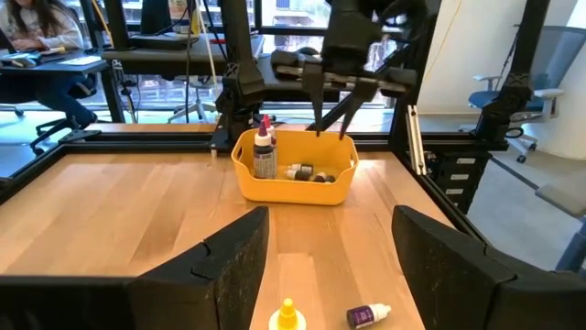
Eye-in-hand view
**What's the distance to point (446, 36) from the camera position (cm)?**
About 277.1 centimeters

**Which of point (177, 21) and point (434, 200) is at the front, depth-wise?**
Point (434, 200)

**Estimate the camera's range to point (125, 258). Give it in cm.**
About 37.8 centimeters

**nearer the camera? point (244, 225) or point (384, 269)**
Point (244, 225)

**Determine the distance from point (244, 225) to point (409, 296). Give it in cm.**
About 33.3 centimeters

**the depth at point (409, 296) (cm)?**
About 35.1 centimeters

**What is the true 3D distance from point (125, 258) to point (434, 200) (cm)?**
About 49.8 centimeters

